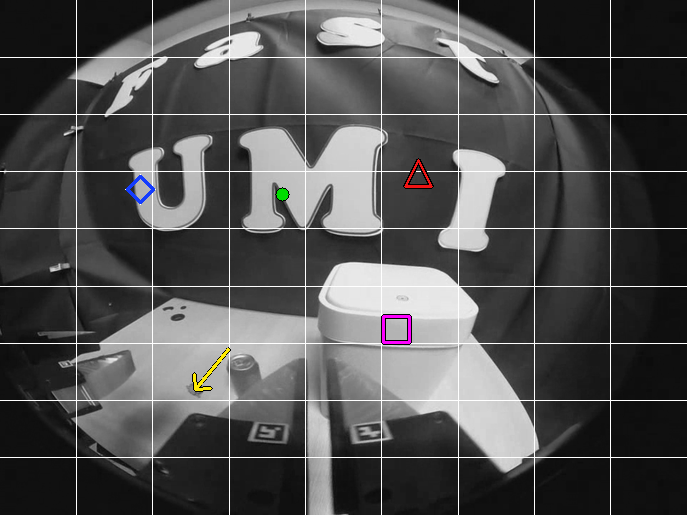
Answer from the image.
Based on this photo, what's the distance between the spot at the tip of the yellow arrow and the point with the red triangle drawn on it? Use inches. Estimated: 29.1 in.
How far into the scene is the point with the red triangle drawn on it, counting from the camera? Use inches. 19.3 in.
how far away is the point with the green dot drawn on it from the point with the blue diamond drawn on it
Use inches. That's roughly 17.0 in.
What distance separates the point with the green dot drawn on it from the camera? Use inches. Estimated at 20.0 in.
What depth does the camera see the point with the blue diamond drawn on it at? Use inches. About 17.1 in.
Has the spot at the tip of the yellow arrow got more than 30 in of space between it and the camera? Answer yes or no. no
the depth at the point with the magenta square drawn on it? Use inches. I'd say 8.8 in.
